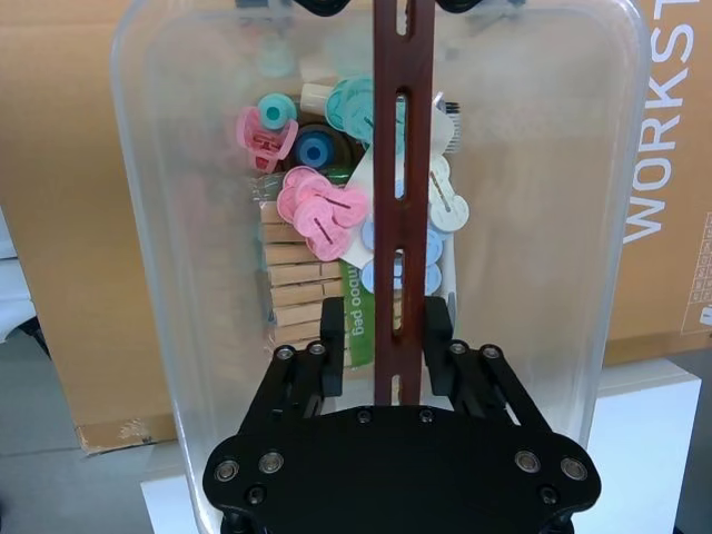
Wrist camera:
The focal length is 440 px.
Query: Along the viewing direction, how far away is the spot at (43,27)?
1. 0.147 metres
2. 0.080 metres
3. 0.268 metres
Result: 3
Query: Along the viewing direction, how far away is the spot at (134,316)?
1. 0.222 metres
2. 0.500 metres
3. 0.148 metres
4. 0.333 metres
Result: 4
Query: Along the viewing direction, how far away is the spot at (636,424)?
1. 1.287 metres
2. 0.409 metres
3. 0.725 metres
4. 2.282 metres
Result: 2
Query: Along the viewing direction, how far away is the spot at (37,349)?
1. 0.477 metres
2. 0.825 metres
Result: 2
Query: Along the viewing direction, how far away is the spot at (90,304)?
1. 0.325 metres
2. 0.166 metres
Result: 1
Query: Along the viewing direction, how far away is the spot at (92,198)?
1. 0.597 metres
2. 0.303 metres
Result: 2
